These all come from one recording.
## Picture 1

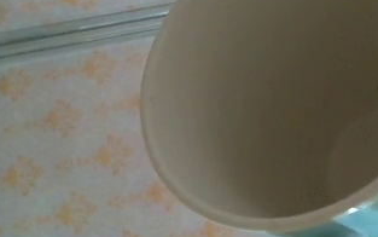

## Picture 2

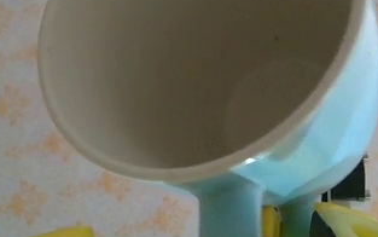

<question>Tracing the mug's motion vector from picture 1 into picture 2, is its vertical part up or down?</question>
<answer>up</answer>
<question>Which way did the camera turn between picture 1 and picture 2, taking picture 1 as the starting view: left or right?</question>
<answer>right</answer>
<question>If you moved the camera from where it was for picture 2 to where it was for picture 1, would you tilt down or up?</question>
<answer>up</answer>
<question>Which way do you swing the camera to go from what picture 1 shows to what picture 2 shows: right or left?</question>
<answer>right</answer>
